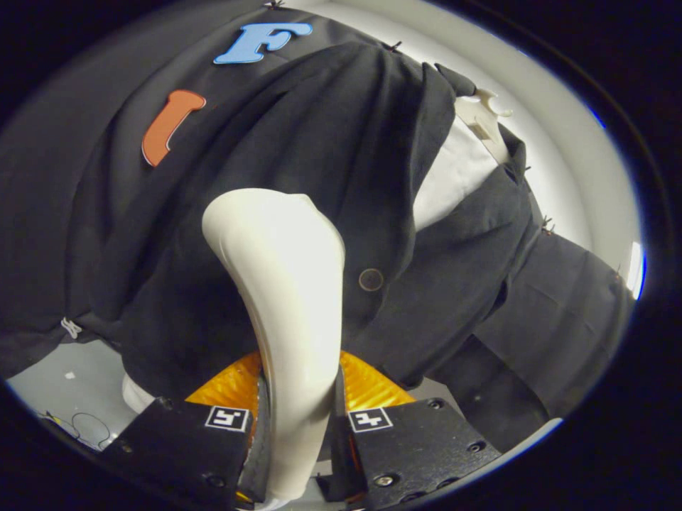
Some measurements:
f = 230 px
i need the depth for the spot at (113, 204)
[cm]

38.7 cm

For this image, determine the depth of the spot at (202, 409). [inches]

2.1 in

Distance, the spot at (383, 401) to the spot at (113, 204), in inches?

29.1 in

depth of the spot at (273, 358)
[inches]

3.7 in

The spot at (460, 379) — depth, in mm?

841 mm

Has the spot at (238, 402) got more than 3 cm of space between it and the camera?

yes

